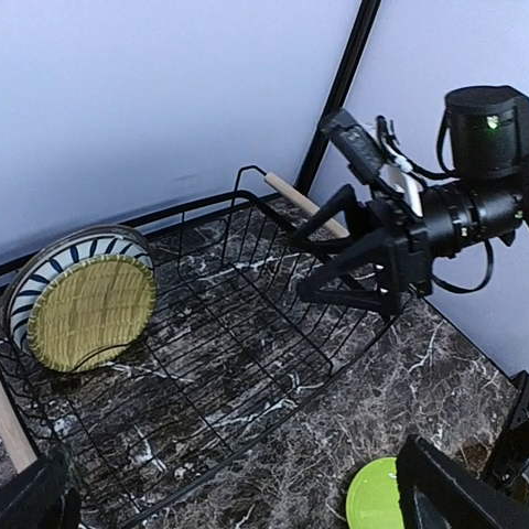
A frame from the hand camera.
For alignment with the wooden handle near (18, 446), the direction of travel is left.
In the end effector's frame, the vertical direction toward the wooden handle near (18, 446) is down.
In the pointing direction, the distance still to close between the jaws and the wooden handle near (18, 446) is 8.1 cm.
